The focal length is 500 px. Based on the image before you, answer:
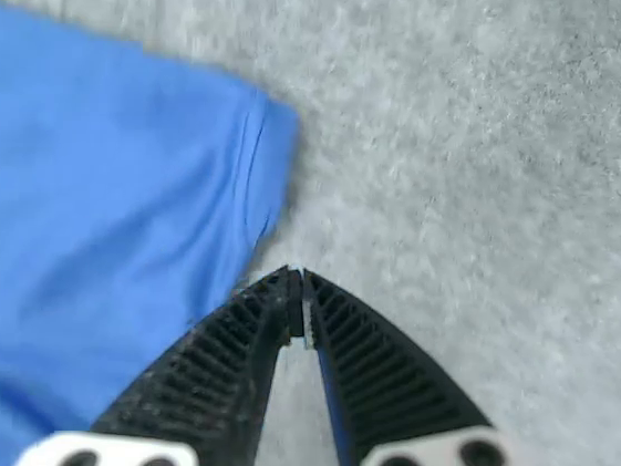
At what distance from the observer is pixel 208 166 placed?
9.00 inches

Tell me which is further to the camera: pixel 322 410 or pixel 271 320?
pixel 322 410

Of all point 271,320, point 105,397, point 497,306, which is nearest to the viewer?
point 271,320

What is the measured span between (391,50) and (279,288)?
15.5 centimetres

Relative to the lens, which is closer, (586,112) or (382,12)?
(382,12)

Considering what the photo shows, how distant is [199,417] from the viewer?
8.6 centimetres

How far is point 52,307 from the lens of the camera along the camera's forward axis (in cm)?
22.9

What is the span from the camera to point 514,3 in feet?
0.798

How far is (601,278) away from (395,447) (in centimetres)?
26.5

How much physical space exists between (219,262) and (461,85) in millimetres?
146

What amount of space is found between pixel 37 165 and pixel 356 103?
14.4cm

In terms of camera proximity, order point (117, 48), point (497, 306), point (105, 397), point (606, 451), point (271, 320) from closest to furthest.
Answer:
point (271, 320) → point (117, 48) → point (105, 397) → point (497, 306) → point (606, 451)

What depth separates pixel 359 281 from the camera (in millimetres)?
258

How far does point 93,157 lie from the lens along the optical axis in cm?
21.8

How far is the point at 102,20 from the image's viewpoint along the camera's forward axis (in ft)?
0.681

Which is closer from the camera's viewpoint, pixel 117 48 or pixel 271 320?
pixel 271 320

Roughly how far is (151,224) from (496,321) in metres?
0.192

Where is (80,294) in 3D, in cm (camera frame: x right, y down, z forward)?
(-10.5, 2.8, 23.1)

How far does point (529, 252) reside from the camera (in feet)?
0.909

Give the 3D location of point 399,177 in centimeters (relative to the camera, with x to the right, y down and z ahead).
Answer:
(4.4, -2.8, 25.0)

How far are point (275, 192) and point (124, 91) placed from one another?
0.077m

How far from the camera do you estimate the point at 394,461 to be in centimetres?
7.6

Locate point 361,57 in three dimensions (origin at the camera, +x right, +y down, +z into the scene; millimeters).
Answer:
(24, -82, 234)
